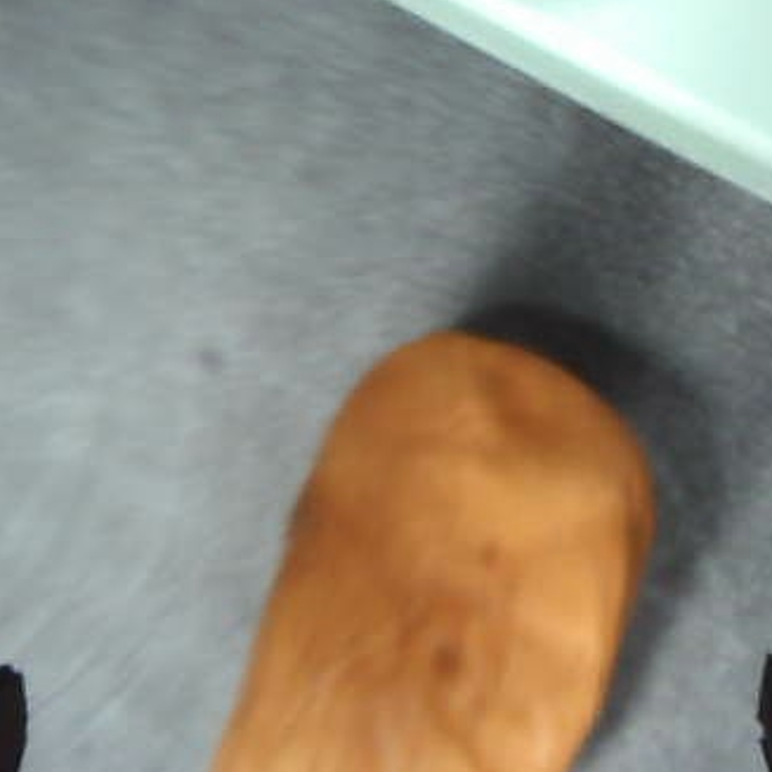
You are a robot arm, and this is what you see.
> How much should the end effector move right or left, up or down, and forward or back to get to the tan potato located at (454, 593)? A rough figure will do.
right: 7 mm; up: 6 mm; forward: 15 mm
